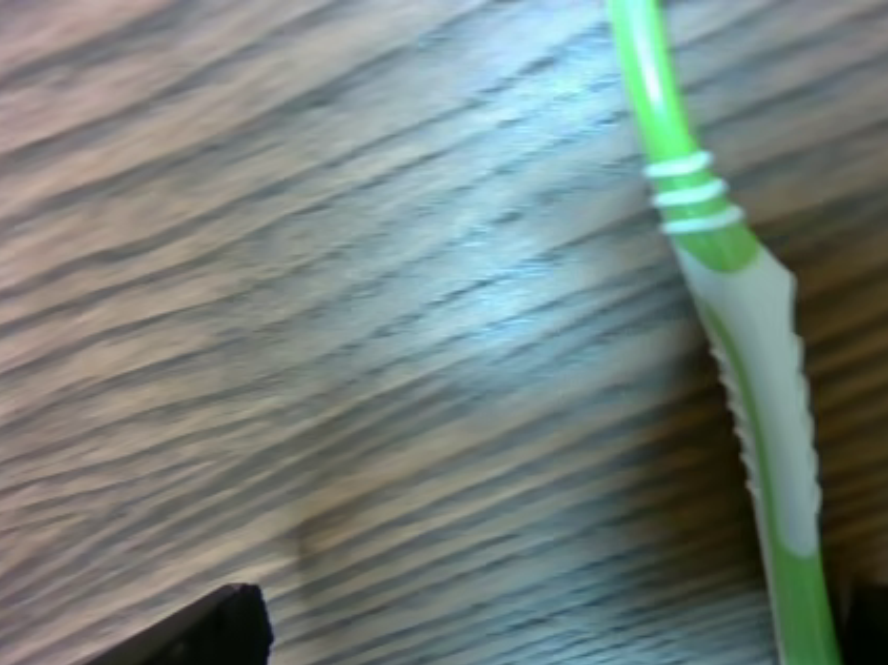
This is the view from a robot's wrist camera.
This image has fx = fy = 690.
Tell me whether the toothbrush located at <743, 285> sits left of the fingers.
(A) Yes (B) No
B
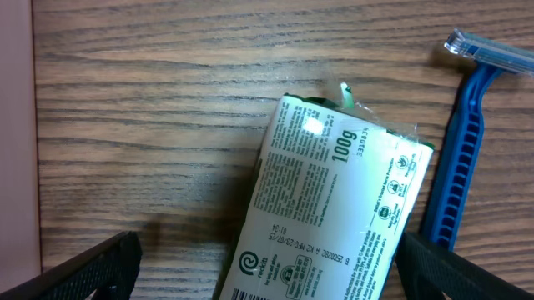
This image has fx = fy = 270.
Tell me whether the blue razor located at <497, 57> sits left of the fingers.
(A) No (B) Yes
A
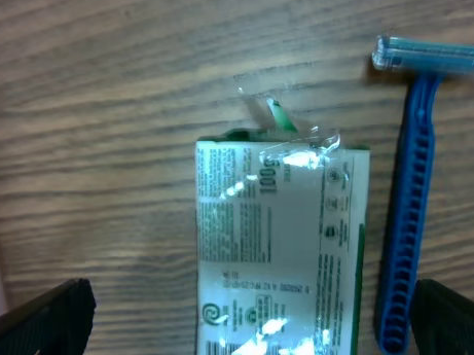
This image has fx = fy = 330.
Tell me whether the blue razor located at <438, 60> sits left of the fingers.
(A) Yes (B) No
B
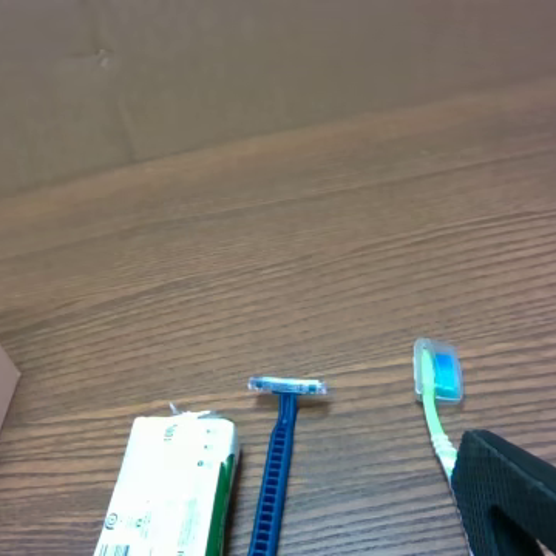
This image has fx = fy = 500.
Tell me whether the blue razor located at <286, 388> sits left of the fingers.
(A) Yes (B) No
B
